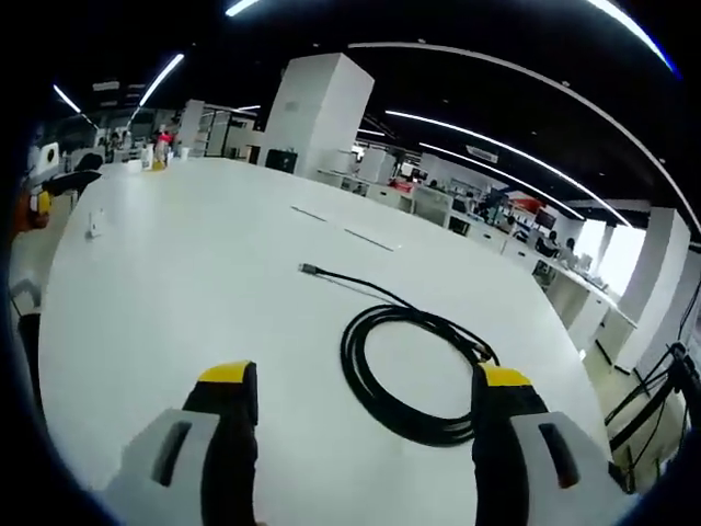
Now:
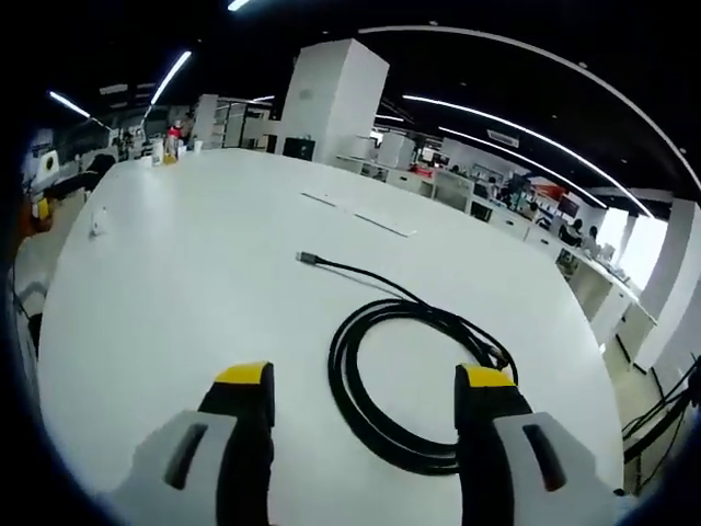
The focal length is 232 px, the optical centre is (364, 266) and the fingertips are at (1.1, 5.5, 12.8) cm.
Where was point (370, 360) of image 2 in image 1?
[376, 355]
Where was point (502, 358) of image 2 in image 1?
[485, 353]
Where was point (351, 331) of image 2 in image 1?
[357, 330]
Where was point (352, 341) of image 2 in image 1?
[359, 338]
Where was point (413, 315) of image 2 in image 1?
[406, 317]
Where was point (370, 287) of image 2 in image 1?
[365, 295]
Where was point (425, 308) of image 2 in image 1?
[415, 312]
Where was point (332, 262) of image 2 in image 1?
[330, 272]
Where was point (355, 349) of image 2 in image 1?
[362, 345]
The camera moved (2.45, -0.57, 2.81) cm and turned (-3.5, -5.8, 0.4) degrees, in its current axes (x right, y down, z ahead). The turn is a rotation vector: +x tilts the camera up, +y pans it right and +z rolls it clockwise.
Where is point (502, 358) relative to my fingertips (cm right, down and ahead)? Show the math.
Match in image 1: (485, 353)
Lens distortion: too large to triangulate
Estimated depth ≈ 17.8 cm
Right of the camera ≈ 13.0 cm
Down from the camera ≈ 8.7 cm
From the fingertips = (right, down, depth) - fingertips = (13.0, 8.7, 17.8) - (1.1, 5.5, 12.8) = (11.9, 3.2, 5.0) cm
Would the fingertips close on that exact spot? no
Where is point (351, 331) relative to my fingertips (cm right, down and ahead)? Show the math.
Match in image 1: (357, 330)
Lens distortion: small
With the camera's turn undone = (357, 330) rotated by (3.5, 5.8, -0.4) degrees = (381, 315)
Parallax in x = 381 - 351 = 30 px
Pixels from centre = 381 - 364 = 17 px
Depth = (focal length × move right - pixels from centre × move ahead) / parallax = (232 × 2.45 - 17 × 2.81) / 30 = (568.4 - 47.77) / 30 = 520.63 / 30 = 17.4 cm
Right of the camera ≈ -1.0 cm
Down from the camera ≈ 5.0 cm
From the fingertips = (right, down, depth) - fingertips = (-1.0, 5.0, 17.4) - (1.1, 5.5, 12.8) = (-2.1, -0.5, 4.6) cm
Would the fingertips close on that exact spot? no
